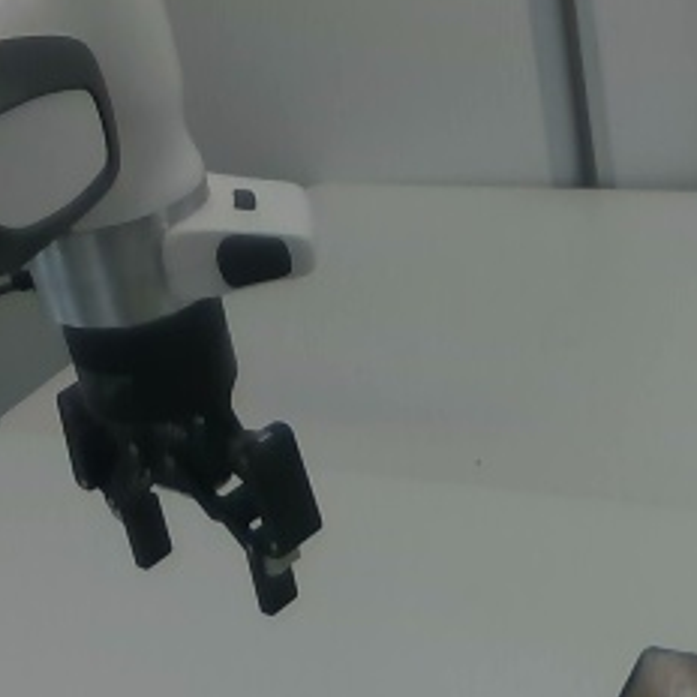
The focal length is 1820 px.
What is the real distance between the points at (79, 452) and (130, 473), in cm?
4.4
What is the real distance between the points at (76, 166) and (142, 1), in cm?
8.3
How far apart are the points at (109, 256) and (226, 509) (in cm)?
14.1
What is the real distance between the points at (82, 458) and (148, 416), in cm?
10.5
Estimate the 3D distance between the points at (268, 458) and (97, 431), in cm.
12.8
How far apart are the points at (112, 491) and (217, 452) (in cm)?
9.8
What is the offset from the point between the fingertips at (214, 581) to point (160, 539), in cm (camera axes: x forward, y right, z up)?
2.3, -3.1, 2.2
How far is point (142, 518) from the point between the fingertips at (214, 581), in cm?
5.1
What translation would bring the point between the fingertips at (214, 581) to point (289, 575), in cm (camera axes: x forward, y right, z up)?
-4.3, 4.2, 0.3
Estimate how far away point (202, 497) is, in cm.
87.3
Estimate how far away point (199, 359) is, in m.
0.838
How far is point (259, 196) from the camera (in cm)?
82.7
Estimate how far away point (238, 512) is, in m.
0.875
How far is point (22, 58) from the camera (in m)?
0.706
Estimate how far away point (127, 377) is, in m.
0.830
